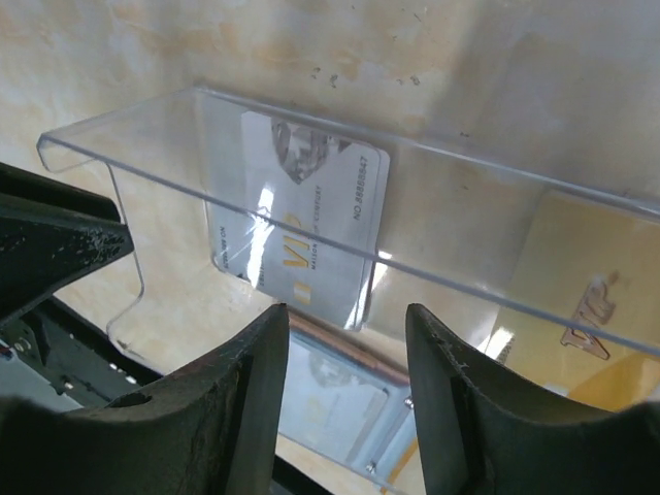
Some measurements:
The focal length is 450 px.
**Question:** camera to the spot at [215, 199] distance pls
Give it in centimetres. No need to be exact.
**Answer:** Roughly 21 cm.

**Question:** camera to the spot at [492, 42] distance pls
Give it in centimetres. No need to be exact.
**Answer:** Roughly 12 cm.

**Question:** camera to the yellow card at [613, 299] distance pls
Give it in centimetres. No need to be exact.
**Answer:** Roughly 14 cm.

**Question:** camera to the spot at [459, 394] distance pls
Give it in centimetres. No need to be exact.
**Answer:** Roughly 8 cm.

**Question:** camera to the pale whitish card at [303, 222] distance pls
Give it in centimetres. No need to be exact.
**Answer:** Roughly 18 cm.

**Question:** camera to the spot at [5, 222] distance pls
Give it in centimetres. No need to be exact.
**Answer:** Roughly 14 cm.

